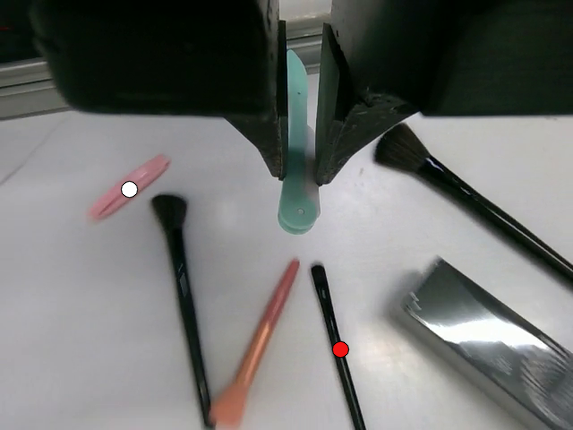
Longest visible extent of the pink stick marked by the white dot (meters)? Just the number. 0.081
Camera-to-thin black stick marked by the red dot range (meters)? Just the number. 0.231
